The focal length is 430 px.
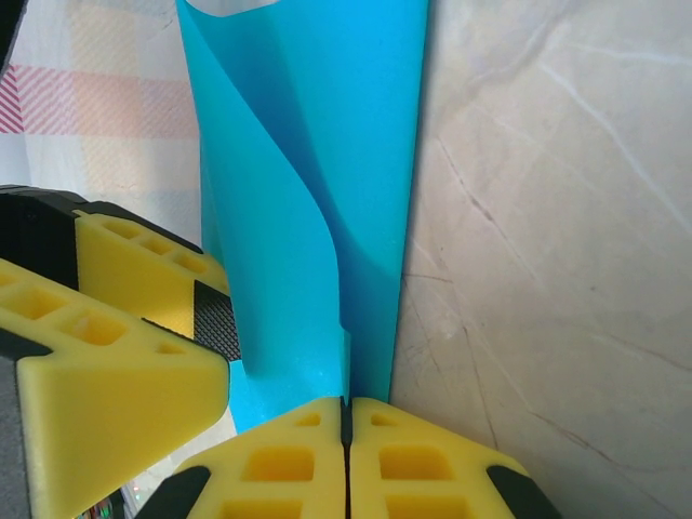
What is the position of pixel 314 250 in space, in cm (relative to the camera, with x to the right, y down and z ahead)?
(-0.6, -0.2, 9.2)

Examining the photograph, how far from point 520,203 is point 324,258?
0.138 feet

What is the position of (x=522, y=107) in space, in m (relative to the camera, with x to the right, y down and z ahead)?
(0.026, -0.022, 0.059)

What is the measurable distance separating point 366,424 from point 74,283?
102 millimetres

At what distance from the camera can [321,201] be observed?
9.0cm

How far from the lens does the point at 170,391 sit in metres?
0.087

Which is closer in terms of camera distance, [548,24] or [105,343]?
[548,24]

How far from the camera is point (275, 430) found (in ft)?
0.243

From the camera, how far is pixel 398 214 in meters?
0.078

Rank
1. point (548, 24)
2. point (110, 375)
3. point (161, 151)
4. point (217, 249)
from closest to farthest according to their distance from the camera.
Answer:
point (548, 24), point (110, 375), point (217, 249), point (161, 151)

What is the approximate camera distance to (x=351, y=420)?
0.077 metres

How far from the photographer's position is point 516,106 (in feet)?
0.197

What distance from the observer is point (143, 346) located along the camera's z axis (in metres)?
0.086

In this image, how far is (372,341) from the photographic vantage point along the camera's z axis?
0.088 m

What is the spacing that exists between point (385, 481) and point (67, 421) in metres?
0.056

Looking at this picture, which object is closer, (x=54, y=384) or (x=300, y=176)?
(x=54, y=384)

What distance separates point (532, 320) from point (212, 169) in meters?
0.084

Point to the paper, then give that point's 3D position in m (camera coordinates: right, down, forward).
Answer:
(292, 162), at (-0.011, -0.022, 0.094)
